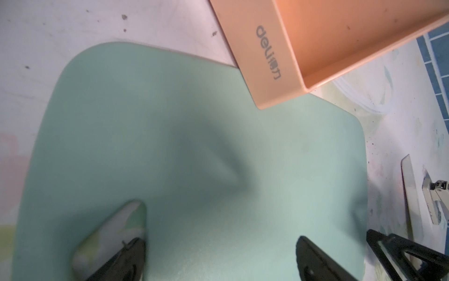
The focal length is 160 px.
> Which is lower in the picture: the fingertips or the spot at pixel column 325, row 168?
The fingertips.
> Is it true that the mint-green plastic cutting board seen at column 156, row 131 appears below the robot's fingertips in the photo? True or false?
False.
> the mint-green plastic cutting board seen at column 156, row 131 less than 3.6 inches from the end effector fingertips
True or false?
True.
